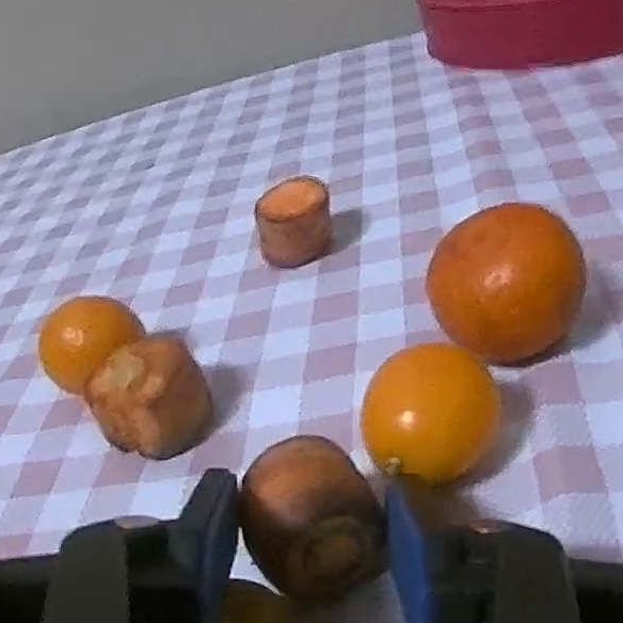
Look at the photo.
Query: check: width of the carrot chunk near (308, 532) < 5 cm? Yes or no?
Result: yes
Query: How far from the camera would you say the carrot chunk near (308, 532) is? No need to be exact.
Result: Approximately 13 cm.
